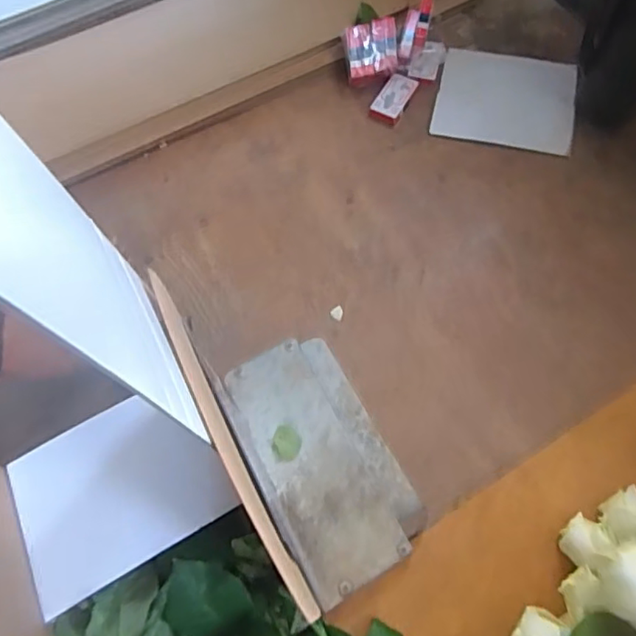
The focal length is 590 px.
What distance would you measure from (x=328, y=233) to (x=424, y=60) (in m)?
0.264

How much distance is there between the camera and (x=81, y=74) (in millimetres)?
780

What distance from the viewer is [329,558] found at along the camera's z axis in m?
0.528

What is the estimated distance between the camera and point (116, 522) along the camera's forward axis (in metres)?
0.485

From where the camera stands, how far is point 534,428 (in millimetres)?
558

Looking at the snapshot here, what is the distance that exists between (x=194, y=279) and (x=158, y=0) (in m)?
0.447

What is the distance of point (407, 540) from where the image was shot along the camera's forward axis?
0.525 meters

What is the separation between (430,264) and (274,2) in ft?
1.523

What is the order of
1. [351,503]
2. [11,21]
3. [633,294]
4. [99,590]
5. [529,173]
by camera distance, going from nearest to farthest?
[99,590], [351,503], [633,294], [529,173], [11,21]

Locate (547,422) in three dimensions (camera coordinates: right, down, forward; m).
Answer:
(0.217, 0.093, 0.558)

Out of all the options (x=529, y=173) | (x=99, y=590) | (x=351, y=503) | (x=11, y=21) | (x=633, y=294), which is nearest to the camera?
(x=99, y=590)

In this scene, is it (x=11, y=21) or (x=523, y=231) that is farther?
(x=11, y=21)

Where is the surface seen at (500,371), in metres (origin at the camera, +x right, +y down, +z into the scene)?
(0.180, 0.047, 0.576)

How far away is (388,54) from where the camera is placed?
695 millimetres

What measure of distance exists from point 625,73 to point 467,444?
17.43 inches

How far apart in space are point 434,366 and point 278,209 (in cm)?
25.3

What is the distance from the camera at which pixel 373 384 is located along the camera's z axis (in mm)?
595

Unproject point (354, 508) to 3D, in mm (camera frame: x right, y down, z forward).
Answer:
(35, 157, 539)

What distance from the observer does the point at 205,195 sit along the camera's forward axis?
69.3 centimetres

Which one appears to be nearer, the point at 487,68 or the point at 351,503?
the point at 351,503

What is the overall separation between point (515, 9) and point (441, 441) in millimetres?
604

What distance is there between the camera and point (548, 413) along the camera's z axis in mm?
560

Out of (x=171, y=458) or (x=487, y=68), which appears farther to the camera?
(x=487, y=68)
